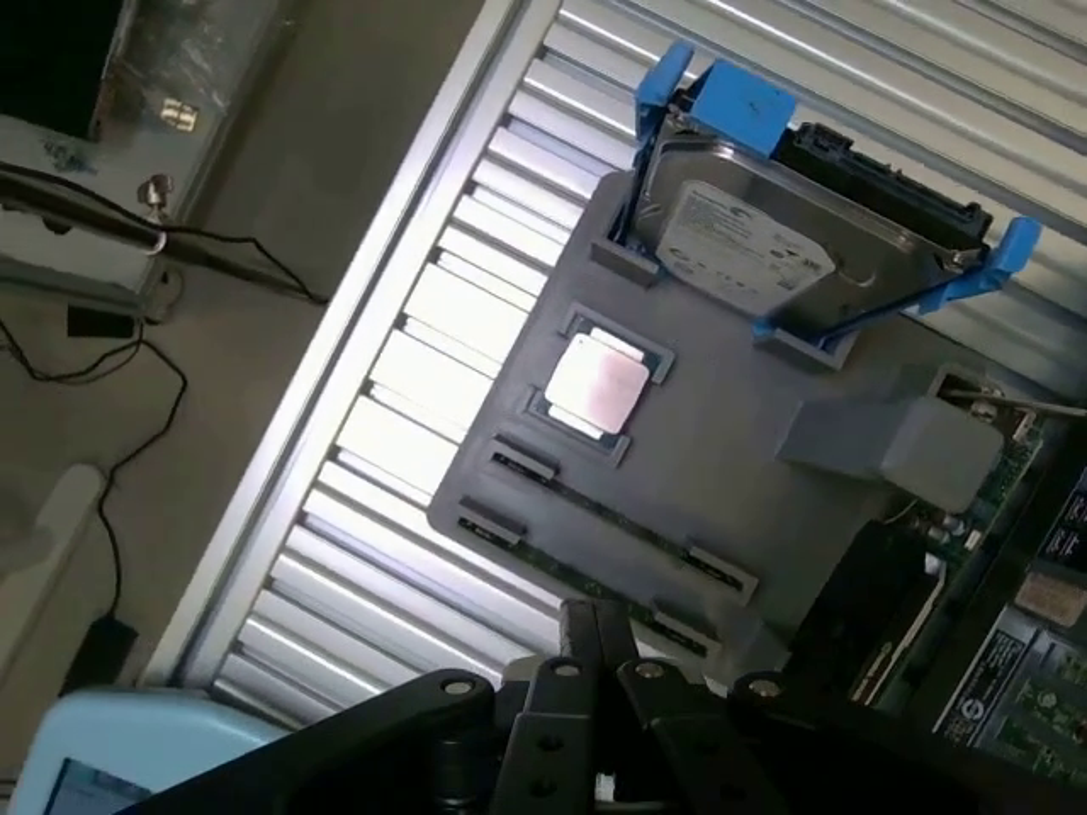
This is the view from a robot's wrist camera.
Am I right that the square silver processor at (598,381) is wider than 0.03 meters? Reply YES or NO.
YES

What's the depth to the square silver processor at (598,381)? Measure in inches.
Along the camera's viewing axis, the square silver processor at (598,381) is 12.9 inches out.

